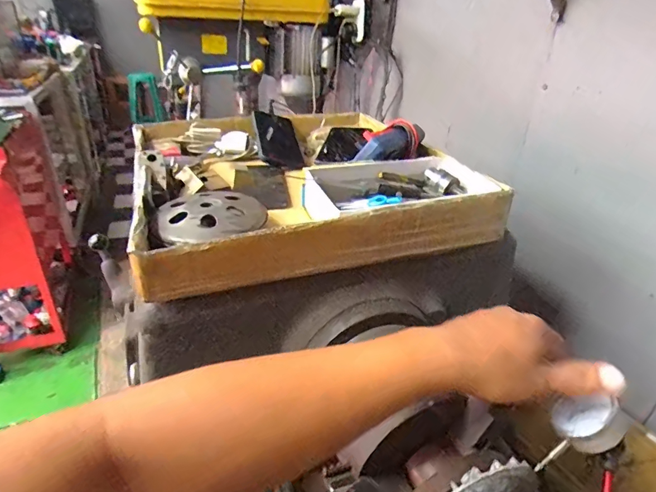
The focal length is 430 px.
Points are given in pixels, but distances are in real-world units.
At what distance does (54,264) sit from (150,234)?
7.336ft

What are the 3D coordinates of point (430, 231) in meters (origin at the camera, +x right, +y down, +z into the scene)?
(0.116, -0.016, 0.484)

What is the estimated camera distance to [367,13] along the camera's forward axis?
117.8 centimetres

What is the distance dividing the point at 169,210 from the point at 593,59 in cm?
68.3

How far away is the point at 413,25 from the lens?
3.641 ft

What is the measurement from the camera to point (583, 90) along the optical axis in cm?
70.5

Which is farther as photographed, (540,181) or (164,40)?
(164,40)

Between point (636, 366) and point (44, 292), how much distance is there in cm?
225.9

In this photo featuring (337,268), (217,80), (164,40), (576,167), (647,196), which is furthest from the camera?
(217,80)

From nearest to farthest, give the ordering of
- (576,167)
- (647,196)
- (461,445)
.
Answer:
(461,445)
(647,196)
(576,167)

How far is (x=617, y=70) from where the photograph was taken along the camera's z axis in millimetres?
662

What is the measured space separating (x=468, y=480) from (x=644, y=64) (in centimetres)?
64.4

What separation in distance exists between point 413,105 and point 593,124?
1.741 ft

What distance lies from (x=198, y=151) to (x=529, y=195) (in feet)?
2.007

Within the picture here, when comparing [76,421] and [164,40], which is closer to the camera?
[76,421]

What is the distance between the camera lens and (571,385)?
1.061 feet

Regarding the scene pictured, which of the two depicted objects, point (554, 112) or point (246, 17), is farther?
point (246, 17)

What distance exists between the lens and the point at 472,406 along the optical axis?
0.383 metres

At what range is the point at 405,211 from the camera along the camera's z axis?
46.1 centimetres

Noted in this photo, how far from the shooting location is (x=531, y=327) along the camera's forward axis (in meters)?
0.348

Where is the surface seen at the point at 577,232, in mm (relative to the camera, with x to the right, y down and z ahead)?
(425, -23, 734)

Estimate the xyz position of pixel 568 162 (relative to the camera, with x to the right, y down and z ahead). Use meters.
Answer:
(0.413, -0.143, 0.740)

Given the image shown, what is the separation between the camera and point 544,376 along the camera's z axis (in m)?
0.326
